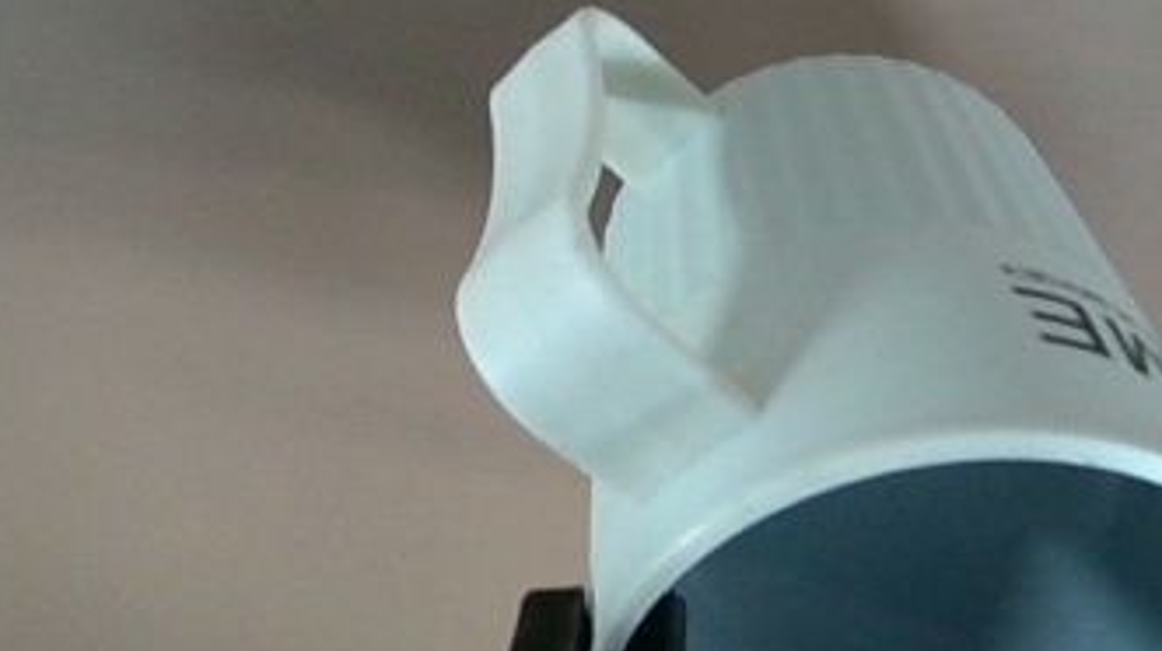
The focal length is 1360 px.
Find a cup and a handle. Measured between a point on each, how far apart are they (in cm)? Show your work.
Cup: pixel (852, 379), depth ≈ 14.1 cm
Handle: pixel (565, 344), depth ≈ 14.6 cm
Difference in the image plane ≈ 3.1 cm
Depth difference = 14.6 - 14.1 = 0.5 cm
Total distance = √(difference in the image plane² + depth difference²) = √(3.1² + 0.5²) = 3.1 cm
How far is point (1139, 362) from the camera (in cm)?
15.1
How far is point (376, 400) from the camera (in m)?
0.347
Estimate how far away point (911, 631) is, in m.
0.200
